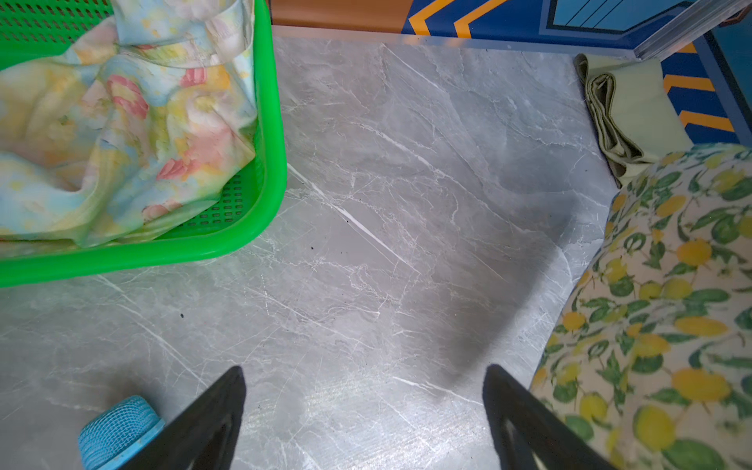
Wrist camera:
The sideways and vertical offset from the gripper's axis to the lemon-print skirt at (x=680, y=242) is 20.2 cm right and 0.5 cm up.
Along the tool axis, the green basket at (x=246, y=194) sits beyond the tool tip by 21.4 cm.
Judging by eye, the lemon-print skirt at (x=680, y=242) is 17.0 cm from the camera.
The side offset from the fingertips to the green basket at (x=246, y=194) works out to 13.3 cm left.
